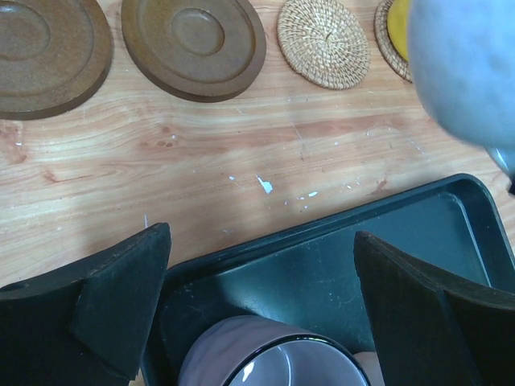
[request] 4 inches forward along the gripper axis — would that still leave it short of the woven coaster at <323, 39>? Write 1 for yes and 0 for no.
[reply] 1
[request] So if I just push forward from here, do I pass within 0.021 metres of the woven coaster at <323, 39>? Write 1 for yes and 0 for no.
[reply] 0
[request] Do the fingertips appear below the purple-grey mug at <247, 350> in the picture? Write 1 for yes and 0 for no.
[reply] 0.
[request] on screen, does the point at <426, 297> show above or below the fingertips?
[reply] The point at <426, 297> appears below the fingertips in the picture.
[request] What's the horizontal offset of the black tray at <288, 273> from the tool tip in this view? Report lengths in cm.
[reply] Something like 2.0 centimetres right.
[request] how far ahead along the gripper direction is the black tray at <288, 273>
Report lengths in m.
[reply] About 0.026 metres, forward only.
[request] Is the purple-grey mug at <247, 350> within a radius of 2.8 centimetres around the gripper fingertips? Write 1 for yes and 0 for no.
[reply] 0
